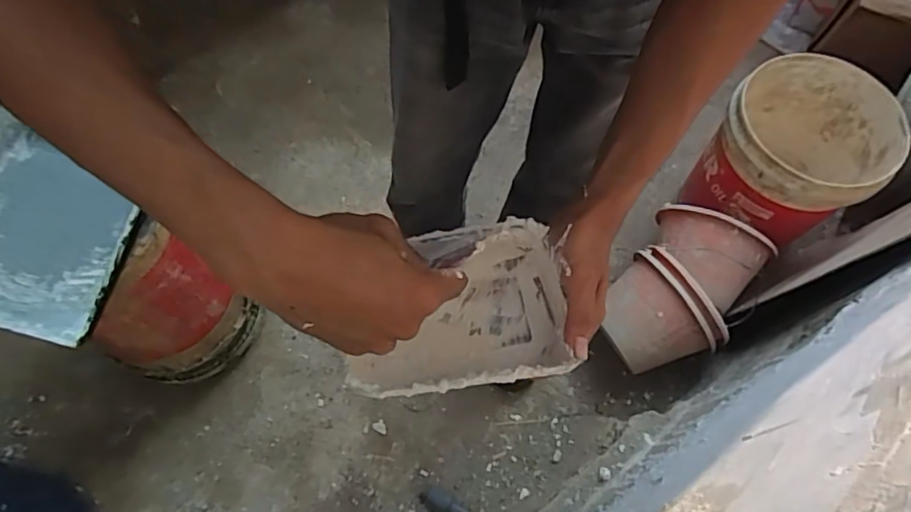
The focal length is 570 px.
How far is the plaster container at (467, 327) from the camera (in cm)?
43.8
